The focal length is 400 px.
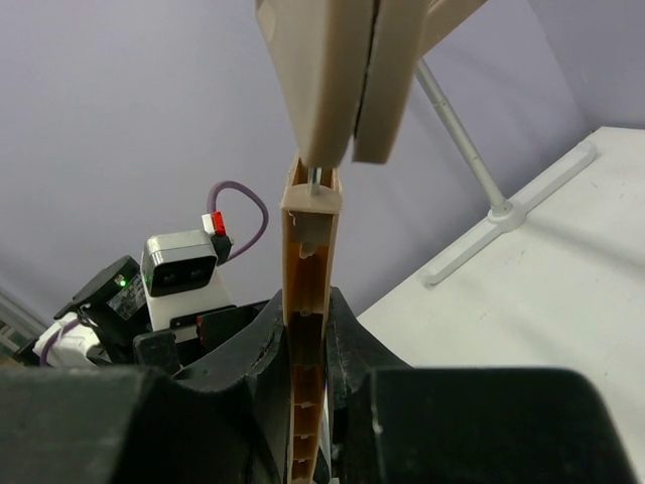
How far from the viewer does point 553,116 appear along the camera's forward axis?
747mm

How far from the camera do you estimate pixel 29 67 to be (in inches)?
23.19

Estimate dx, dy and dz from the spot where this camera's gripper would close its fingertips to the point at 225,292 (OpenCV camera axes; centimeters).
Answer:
(-6.6, 1.5, 13.6)

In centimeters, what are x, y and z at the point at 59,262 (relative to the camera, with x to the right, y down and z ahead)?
(-47.0, 3.2, 70.0)

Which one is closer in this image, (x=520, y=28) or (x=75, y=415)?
(x=75, y=415)

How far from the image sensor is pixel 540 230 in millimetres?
629

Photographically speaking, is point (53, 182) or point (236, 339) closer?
point (236, 339)

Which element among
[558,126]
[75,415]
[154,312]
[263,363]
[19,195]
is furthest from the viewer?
[558,126]

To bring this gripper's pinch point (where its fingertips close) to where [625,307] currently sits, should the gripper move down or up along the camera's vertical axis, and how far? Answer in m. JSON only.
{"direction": "down", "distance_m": 0.051}

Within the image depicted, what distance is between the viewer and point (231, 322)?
0.28 meters

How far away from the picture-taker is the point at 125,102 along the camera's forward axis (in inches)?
24.63

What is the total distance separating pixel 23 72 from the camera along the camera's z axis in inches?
23.23

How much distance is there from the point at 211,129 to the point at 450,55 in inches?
16.87

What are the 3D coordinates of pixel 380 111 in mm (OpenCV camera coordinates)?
(9, -20, 61)

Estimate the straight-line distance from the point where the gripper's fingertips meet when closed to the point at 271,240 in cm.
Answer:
60.8

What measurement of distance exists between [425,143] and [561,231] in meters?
0.27

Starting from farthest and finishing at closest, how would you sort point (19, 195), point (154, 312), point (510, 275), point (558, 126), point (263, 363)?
point (558, 126) → point (19, 195) → point (510, 275) → point (154, 312) → point (263, 363)

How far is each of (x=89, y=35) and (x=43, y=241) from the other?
34.8 cm

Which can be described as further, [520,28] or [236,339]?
[520,28]

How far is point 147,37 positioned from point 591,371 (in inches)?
28.90

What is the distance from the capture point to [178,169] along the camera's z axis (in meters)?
0.67

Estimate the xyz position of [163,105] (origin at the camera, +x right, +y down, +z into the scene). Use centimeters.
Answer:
(-25.8, -22.4, 63.6)

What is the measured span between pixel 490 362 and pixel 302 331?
1.537 feet

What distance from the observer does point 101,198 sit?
67.1 centimetres

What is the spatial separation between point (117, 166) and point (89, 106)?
0.10 metres

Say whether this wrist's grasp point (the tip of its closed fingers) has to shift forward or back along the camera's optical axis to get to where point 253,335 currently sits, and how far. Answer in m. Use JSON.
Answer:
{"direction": "back", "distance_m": 0.052}

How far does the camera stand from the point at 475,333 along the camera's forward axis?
559 millimetres
